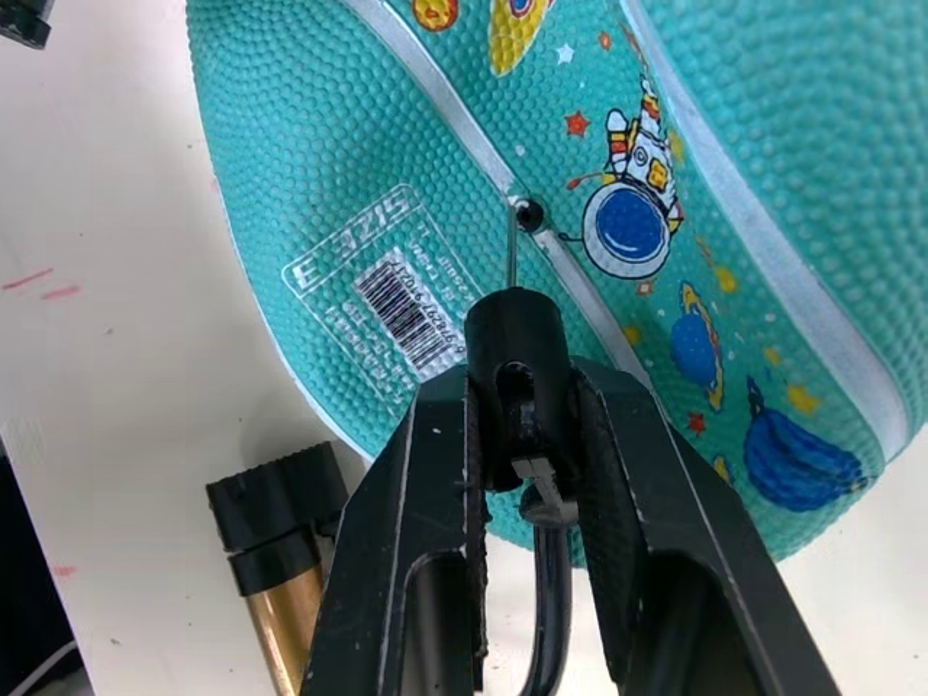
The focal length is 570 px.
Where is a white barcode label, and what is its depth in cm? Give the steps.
Location: (429, 341)
Edges: (389, 331), (434, 299)
Apparent size = √((434 − 389)² + (331 − 299)²) = 55 px
Real size ≈ 1.3 cm
Depth = focal length × real size / apparent size = 570 × 1.3 / 55 = 13.5 cm
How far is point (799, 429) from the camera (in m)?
0.088
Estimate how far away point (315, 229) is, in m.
0.131
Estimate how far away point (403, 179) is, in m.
0.131
